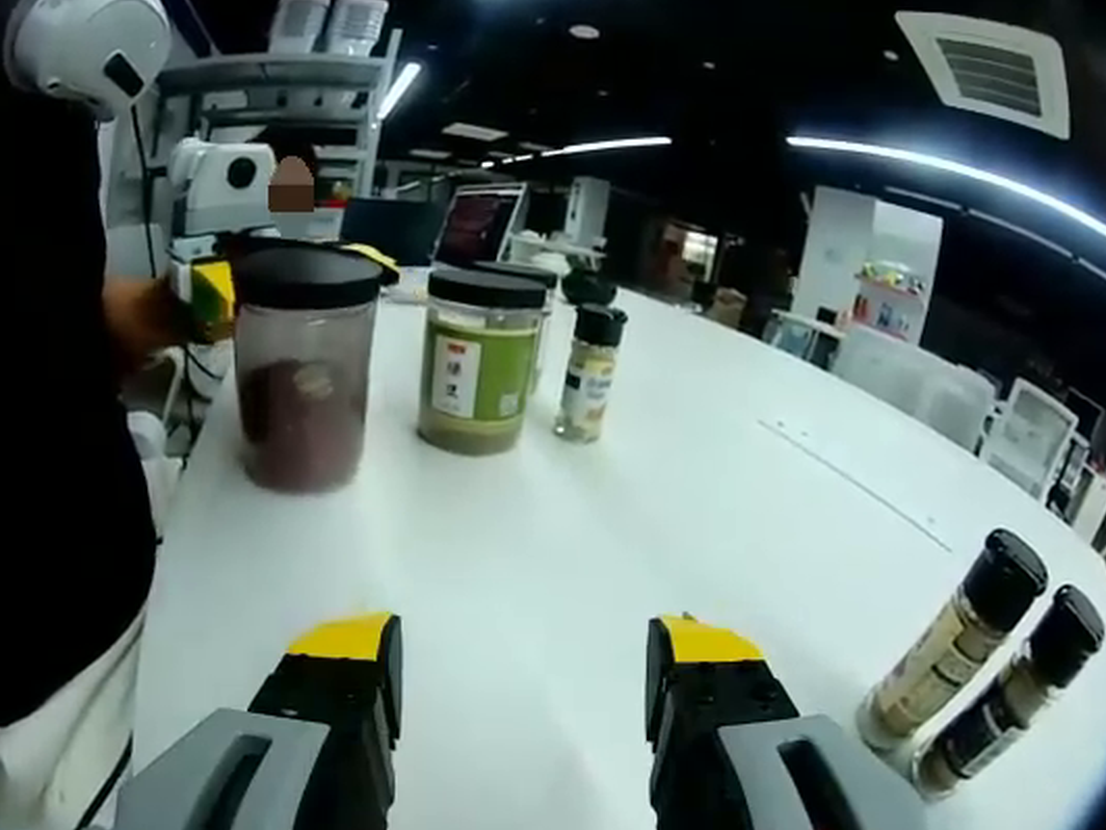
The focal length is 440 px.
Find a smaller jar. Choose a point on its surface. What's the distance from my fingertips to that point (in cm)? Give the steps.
Where the fingertips would meet: pixel (558, 592), depth ≈ 12.8 cm
Smaller jar: pixel (483, 317), depth ≈ 27.5 cm
Forward = object depth − fingertip depth = 27.5 − 12.8 = 14.7 cm
Right of the fingertips ≈ -3.6 cm
Down from the fingertips ≈ -11.7 cm
Distance = √(forward² + right² + down²) = √(14.7² + (-3.6)² + (-11.7)²) = 19.1 cm
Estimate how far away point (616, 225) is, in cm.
520.9
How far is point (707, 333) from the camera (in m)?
0.98
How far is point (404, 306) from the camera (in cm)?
74.7
